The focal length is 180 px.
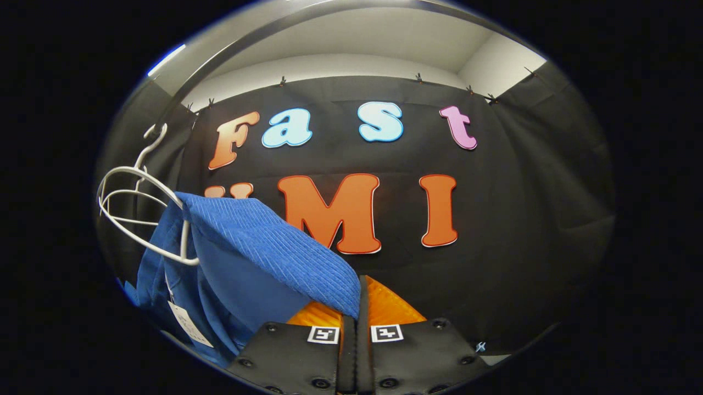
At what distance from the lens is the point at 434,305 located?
54.1 centimetres

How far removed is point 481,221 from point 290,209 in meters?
0.781

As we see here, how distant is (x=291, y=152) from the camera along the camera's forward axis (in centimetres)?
67.6

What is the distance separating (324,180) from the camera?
646mm

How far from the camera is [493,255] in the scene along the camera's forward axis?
570 millimetres

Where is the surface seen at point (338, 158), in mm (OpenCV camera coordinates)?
(-58, -193, 665)

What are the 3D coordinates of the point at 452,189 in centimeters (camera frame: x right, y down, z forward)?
(40.5, -5.6, 63.0)

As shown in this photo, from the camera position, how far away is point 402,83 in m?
0.794

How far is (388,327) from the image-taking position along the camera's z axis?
0.064 metres

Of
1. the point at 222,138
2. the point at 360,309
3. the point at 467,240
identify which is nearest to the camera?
the point at 360,309

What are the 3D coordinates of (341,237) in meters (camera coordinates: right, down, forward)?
(-0.039, 0.144, 0.607)

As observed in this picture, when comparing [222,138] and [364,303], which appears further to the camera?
[222,138]

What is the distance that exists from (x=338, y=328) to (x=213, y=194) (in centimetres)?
87.8

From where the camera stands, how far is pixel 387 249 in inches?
23.36

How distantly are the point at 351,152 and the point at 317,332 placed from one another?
26.55 inches

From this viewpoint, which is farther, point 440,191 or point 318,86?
point 318,86

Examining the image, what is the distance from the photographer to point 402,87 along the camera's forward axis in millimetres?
780

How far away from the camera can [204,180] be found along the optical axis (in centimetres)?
65.8

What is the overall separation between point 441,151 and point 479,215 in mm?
355

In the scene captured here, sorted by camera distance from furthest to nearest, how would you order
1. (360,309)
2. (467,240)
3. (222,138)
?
1. (222,138)
2. (467,240)
3. (360,309)

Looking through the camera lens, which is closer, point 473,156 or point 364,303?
point 364,303

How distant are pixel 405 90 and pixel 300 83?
637 mm

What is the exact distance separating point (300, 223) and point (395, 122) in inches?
24.87
